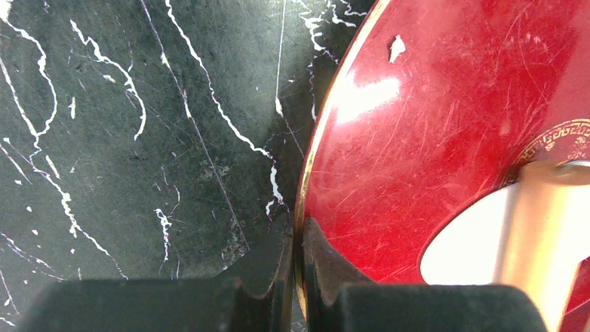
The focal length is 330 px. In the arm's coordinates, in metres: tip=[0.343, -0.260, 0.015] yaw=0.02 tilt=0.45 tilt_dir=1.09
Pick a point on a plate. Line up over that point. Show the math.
Plate: pixel (440, 112)
Where the gripper would land: (297, 221)
Gap right in the picture ≈ 0.063 m
Gap up in the picture ≈ 0.048 m
Picture right, in the arm's axes = (cos(yaw), sin(yaw)) = (cos(0.02), sin(0.02)) = (1.000, 0.020)
Picture up, in the arm's axes = (-sin(yaw), cos(yaw)) = (-0.020, 1.000)
Move = gap right × picture right + gap up × picture up = 0.063 × (1.000, 0.020) + 0.048 × (-0.020, 1.000) = (0.062, 0.049) m
Target = tip + move = (0.343, -0.260) + (0.062, 0.049) = (0.405, -0.211) m
Length of the move = √(0.062² + 0.049²) = 0.079 m
Already lined up (within 0.02 m)? 0.079 ≥ 0.02, so no
